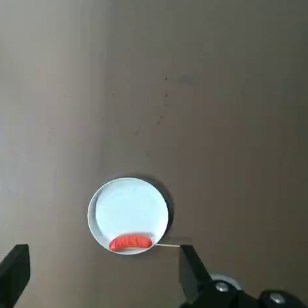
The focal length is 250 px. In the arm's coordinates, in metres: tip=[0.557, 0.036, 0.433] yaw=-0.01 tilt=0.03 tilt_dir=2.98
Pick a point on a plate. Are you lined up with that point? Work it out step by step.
Plate: at (129, 210)
Spot straight below the gripper: (122, 161)
Error right in the picture ~ 0.015 m
Error up in the picture ~ -0.115 m
Picture right, in the arm's axes = (cos(yaw), sin(yaw)) = (cos(-0.01), sin(-0.01)) = (1.000, -0.010)
Picture up, in the arm's axes = (-sin(yaw), cos(yaw)) = (0.010, 1.000)
Move = error right * picture right + error up * picture up = 0.015 * (1.000, -0.010) + (-0.115) * (0.010, 1.000) = (0.014, -0.115) m
Target = tip + move = (0.557, 0.036) + (0.014, -0.115) = (0.571, -0.079) m
Distance to move = sqrt(0.014**2 + (-0.115)**2) = 0.116 m
Lined up (within 0.02 m)? 0.116 >= 0.02, so no
